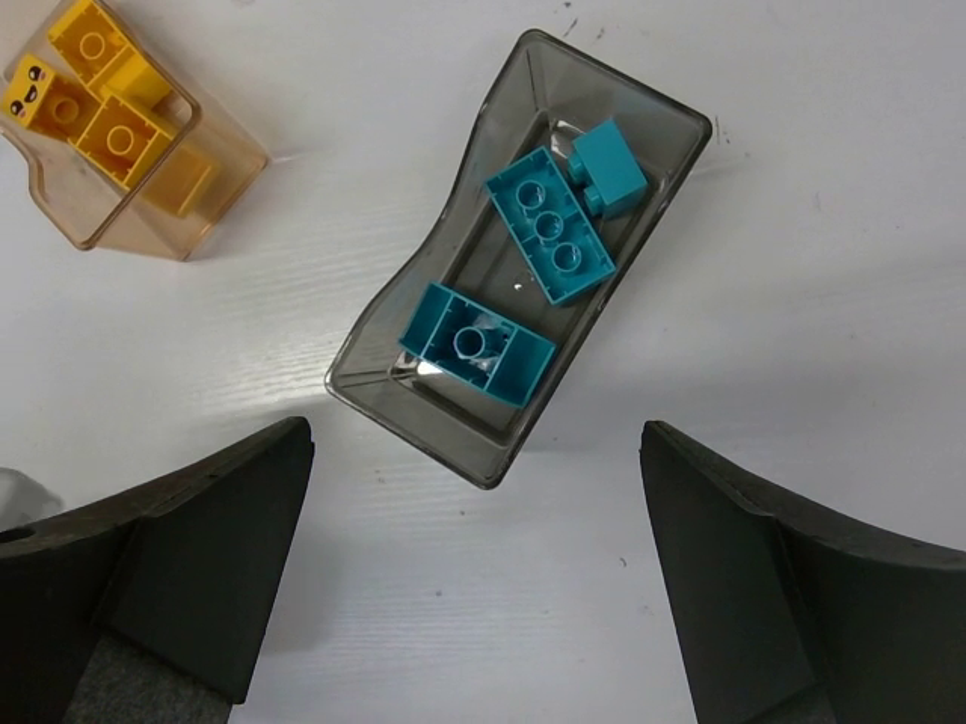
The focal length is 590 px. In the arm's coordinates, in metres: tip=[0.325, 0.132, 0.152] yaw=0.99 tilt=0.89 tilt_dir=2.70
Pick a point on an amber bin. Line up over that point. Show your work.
Amber bin: at (85, 202)
Spot straight below the gripper: (525, 405)
Error right in the image ≈ -0.208 m
Error up in the image ≈ 0.094 m
Image right, in the arm's axes = (cos(yaw), sin(yaw)) = (cos(0.99), sin(0.99)) = (0.549, 0.836)
Image up, in the arm's axes = (-sin(yaw), cos(yaw)) = (-0.836, 0.549)
Move = error right · image right + error up · image up = -0.208 · (0.549, 0.836) + 0.094 · (-0.836, 0.549) = (-0.193, -0.122) m
New position = tip + move = (0.325, 0.132) + (-0.193, -0.122) = (0.132, 0.010) m
Distance to move = √((-0.193)² + (-0.122)²) = 0.228 m
Lined up before the move (within 0.02 m)? 0.228 ≥ 0.02, so no
